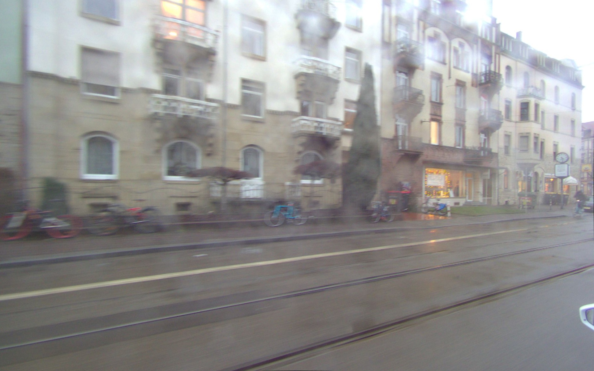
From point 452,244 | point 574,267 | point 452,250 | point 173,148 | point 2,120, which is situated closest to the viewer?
point 574,267

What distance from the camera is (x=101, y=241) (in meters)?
8.50

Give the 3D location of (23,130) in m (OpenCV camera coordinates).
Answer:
(-11.21, -2.22, 12.39)

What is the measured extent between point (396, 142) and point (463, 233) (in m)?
18.0

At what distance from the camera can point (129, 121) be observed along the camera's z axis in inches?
567

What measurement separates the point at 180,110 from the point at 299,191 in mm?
8051

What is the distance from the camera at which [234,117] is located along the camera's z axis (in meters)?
17.0

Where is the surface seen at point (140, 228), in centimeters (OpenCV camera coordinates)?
(-475, 118, 911)

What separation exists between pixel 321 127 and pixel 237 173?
288 inches

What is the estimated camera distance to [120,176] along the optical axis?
1423 cm

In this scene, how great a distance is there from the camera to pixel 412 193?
19925 millimetres

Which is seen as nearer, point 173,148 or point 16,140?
point 16,140

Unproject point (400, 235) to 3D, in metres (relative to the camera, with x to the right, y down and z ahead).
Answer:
(3.40, 1.54, 10.25)

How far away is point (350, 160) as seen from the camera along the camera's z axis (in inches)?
584

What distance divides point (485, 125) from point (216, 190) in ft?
90.0

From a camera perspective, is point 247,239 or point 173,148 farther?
point 173,148

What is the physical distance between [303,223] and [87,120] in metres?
10.6

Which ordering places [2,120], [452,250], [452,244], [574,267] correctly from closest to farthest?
[574,267]
[452,250]
[452,244]
[2,120]

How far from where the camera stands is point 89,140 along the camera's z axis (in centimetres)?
1414

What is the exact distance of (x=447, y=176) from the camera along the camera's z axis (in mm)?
32073

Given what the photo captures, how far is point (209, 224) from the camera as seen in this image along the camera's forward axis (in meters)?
10.3

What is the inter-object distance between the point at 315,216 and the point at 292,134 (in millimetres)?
7317
